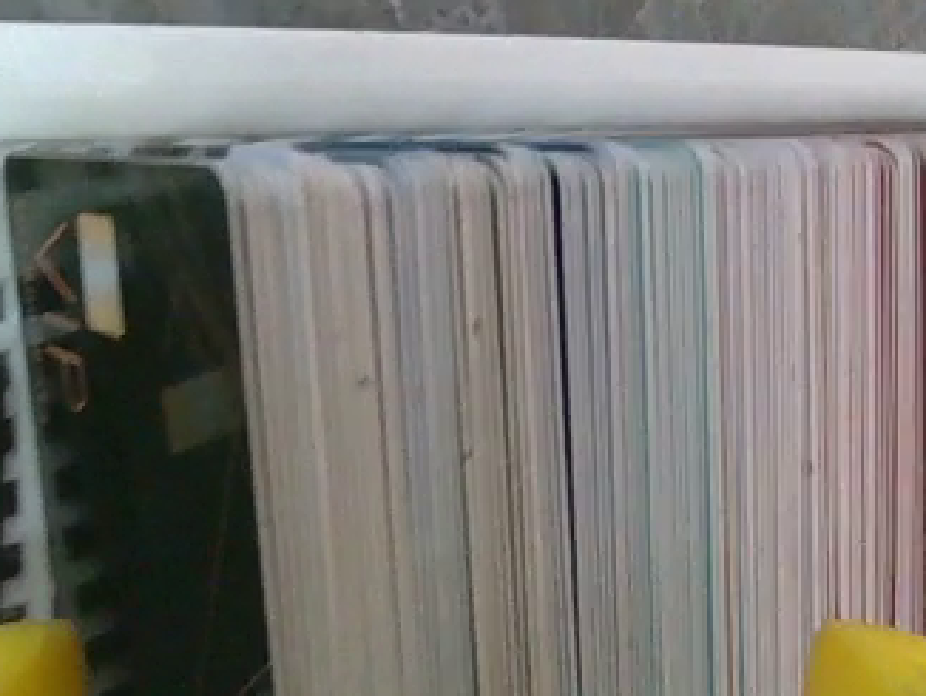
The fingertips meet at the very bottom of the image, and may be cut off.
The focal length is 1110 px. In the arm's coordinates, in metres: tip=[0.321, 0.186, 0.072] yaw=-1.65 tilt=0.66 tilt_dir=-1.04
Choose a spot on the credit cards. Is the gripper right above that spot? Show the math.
Credit cards: at (663, 438)
Going straight down, the gripper lands at: (450, 675)
Offset right in the image ≈ 0.022 m
Offset up in the image ≈ 0.018 m
Image right, in the arm's axes = (cos(yaw), sin(yaw)) = (cos(-1.65), sin(-1.65)) = (-0.079, -0.997)
Image up, in the arm's axes = (-sin(yaw), cos(yaw)) = (0.997, -0.079)
Move = offset right · image right + offset up · image up = 0.022 · (-0.079, -0.997) + 0.018 · (0.997, -0.079) = (0.016, -0.023) m
Target = tip + move = (0.321, 0.186) + (0.016, -0.023) = (0.337, 0.163) m
Length of the move = √(0.016² + (-0.023)²) = 0.028 m
Lined up (within 0.02 m)? 0.028 ≥ 0.02, so no
